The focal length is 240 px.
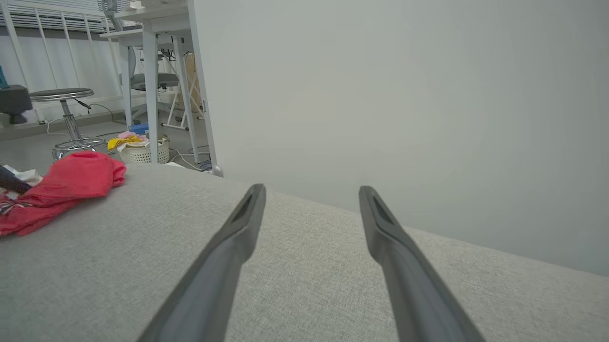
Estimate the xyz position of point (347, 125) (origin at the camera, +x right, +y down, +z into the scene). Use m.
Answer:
(0.097, -0.099, 0.516)

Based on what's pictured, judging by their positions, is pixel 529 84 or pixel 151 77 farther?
pixel 151 77

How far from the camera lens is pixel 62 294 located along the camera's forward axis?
19.4 cm

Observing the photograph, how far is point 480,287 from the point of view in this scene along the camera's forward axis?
8.48 inches

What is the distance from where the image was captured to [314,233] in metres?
0.284

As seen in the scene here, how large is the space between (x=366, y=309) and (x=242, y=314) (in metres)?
0.099

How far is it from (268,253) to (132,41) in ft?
5.738

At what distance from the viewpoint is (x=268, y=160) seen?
0.671 m

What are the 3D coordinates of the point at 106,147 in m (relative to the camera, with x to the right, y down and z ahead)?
(-1.409, -0.167, 1.627)

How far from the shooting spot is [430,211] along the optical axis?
493 mm

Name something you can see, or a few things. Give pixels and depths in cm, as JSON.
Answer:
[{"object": "white basket", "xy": [142, 155], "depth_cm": 131.8}, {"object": "stool", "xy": [63, 98], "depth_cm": 127.5}, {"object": "desk leg", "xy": [151, 85], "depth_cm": 104.1}, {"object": "pale wall", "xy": [404, 94], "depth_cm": 43.9}]

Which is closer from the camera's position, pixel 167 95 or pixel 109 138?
pixel 109 138

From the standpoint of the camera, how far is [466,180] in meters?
0.440

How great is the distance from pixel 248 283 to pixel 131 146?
1429 mm

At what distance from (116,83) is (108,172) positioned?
10.033ft

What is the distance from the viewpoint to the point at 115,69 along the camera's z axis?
8.408 ft

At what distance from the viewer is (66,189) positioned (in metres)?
0.297

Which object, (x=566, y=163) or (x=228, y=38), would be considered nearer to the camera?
(x=566, y=163)
